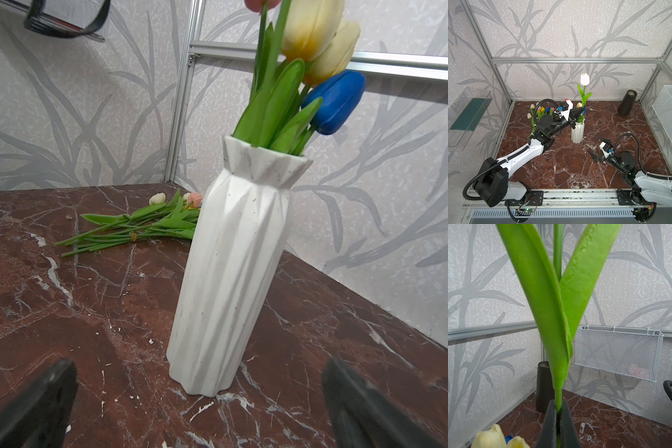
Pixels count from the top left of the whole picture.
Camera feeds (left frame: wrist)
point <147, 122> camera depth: 31.2 inches
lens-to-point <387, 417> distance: 2.8 inches
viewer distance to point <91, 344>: 10.8 inches
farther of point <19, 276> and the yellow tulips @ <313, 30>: point <19, 276>
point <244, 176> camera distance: 7.5 inches
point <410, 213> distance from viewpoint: 20.5 inches
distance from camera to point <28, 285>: 12.4 inches
